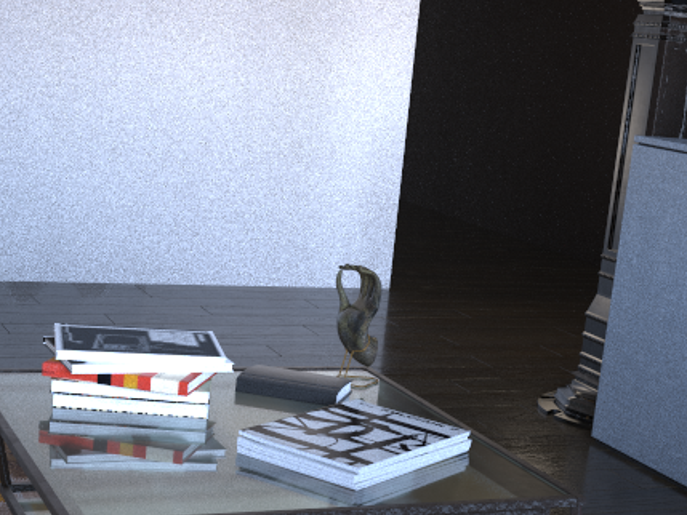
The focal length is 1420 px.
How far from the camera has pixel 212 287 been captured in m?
5.58

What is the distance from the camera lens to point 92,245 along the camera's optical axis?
5405 mm

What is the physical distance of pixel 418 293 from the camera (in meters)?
5.90

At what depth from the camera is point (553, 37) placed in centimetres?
765

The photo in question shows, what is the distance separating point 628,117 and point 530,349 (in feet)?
3.89

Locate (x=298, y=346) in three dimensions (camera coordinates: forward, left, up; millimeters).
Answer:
(4695, 148, -295)

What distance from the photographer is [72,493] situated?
1.85m

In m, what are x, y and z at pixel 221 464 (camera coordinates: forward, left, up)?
(2.03, 0.17, -0.30)

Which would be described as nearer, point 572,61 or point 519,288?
point 519,288

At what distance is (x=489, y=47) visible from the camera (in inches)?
326

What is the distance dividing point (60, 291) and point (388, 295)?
1352 millimetres

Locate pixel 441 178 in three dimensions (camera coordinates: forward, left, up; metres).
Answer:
(8.76, -0.60, 0.48)

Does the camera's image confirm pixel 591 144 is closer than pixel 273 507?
No

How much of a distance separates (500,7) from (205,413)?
6242 millimetres

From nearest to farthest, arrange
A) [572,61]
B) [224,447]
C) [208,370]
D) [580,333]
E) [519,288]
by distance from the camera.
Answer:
[224,447] < [208,370] < [580,333] < [519,288] < [572,61]

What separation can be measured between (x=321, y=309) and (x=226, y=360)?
3.04 metres

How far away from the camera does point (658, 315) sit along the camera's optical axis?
142 inches

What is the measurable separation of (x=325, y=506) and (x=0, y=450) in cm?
75

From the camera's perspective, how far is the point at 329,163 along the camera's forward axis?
5734 mm

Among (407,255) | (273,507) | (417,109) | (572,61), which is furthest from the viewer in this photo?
(417,109)

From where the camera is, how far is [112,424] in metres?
2.17

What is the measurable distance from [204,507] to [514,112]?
6356mm

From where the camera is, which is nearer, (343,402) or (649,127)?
(343,402)
